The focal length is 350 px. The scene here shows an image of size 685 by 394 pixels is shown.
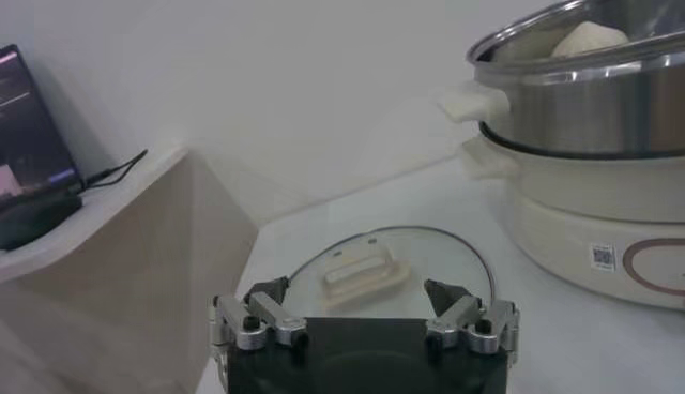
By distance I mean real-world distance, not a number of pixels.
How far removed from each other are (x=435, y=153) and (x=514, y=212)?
307 mm

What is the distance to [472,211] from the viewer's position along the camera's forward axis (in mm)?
499

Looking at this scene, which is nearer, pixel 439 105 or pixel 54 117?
pixel 439 105

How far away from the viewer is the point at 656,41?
19.6cm

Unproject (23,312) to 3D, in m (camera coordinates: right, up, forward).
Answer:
(-0.788, -0.278, 0.856)

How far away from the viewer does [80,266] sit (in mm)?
787

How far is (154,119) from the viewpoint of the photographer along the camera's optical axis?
65.2cm

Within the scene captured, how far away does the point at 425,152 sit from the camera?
660 mm

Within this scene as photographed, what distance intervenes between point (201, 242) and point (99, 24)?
437 millimetres

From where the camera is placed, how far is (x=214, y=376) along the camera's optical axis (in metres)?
0.422

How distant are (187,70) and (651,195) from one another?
65.2 cm

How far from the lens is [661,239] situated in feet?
0.825

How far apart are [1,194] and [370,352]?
0.824 meters

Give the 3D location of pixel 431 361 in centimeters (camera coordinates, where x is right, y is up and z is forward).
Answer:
(3.4, -6.3, 13.7)

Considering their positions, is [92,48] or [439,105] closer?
[439,105]

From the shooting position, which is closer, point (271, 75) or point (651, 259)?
point (651, 259)

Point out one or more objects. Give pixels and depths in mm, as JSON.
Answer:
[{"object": "steamer", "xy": [578, 108], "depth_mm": 239}]

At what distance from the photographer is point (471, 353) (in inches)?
5.60
